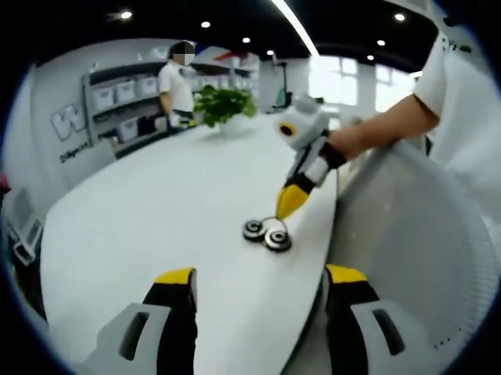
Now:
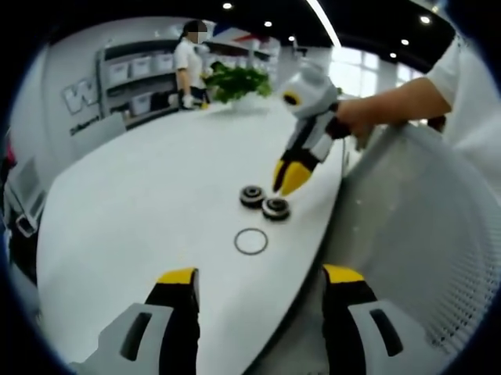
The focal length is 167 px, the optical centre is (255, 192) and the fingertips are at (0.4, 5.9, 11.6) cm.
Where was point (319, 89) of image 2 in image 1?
[311, 117]
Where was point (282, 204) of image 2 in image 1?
[284, 236]
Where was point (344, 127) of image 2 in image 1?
[338, 154]
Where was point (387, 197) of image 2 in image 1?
[381, 215]
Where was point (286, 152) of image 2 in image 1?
[287, 181]
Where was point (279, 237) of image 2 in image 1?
[284, 267]
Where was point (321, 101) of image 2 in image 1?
[314, 128]
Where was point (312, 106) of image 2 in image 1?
[307, 135]
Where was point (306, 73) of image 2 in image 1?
[299, 104]
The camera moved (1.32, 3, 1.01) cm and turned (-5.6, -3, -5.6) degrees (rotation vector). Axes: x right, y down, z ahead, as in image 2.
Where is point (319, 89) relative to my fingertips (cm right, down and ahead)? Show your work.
In image 1: (311, 117)
Lens distortion: too large to triangulate
Depth ≈ 17.9 cm
Right of the camera ≈ 8.5 cm
Down from the camera ≈ -13.7 cm
From the fingertips = (right, down, depth) - fingertips = (8.5, -13.7, 17.9) - (0.4, 5.9, 11.6) = (8.1, -19.6, 6.3) cm
Between the fingers? no
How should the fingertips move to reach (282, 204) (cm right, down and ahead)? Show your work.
In image 1: (284, 236)
Lens distortion: too large to triangulate
Depth ≈ 25.1 cm
Right of the camera = (x - centre x) × depth / focal length = (282 - 255) × 25.1 / 167 = 4.1 cm
Down from the camera = (y - centre y) × depth / focal length = (204 - 192) × 25.1 / 167 = 1.8 cm
From the fingertips = (right, down, depth) - fingertips = (4.1, 1.8, 25.1) - (0.4, 5.9, 11.6) = (3.7, -4.1, 13.5) cm
Between the fingers? no
